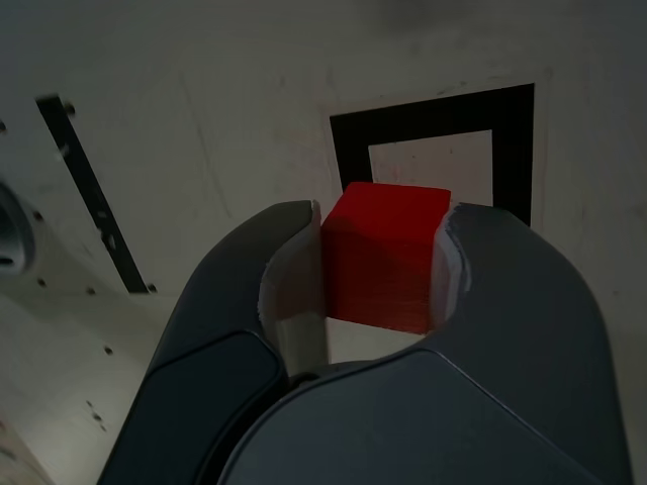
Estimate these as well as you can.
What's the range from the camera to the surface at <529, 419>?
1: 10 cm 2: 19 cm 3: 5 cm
3: 5 cm
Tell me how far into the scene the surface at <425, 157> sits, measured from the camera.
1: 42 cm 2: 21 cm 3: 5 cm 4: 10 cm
2: 21 cm
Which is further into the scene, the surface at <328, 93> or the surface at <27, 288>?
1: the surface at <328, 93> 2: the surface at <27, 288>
2: the surface at <27, 288>
